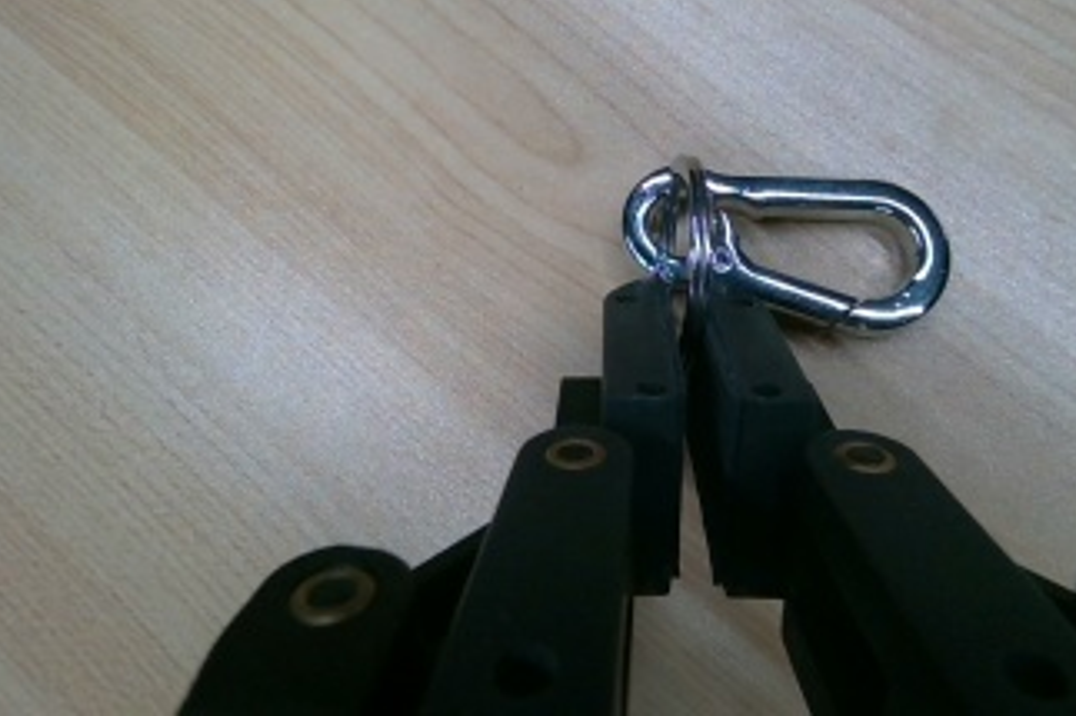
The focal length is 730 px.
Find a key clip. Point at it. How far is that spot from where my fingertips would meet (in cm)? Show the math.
Where the fingertips would meet: at (674, 371), depth ~ 11.2 cm
Key clip: at (684, 191), depth ~ 9.8 cm
Ahead = object depth - fingertip depth = 9.8 - 11.2 = -1.4 cm
Right of the fingertips ~ 0.0 cm
Down from the fingertips ~ -2.5 cm
Distance = sqrt(ahead**2 + right**2 + down**2) = sqrt((-1.4)**2 + 0.0**2 + (-2.5)**2) = 2.9 cm
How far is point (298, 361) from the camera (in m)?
0.120
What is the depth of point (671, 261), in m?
0.097
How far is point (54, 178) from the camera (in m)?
0.128
